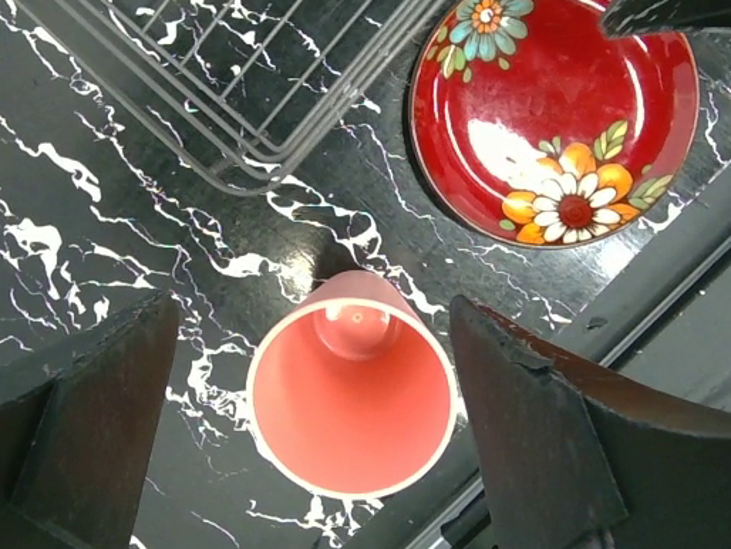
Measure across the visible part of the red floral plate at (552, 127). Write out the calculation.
True size ≈ 15.7 cm
Opposite edges: (452, 10), (651, 204)
Size in the image = √((651 − 452)² + (204 − 10)²) = 278 px
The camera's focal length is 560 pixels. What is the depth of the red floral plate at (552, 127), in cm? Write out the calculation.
Depth = focal length × true size ÷ size in the image = 560 × 15.7 ÷ 278 = 31.6 cm
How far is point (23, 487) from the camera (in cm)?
7.2
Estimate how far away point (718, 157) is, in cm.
32.1
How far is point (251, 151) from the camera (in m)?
0.35
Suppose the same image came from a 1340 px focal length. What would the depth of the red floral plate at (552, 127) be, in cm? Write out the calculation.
Depth = focal length × true size ÷ size in the image = 1340 × 15.7 ÷ 278 = 75.7 cm
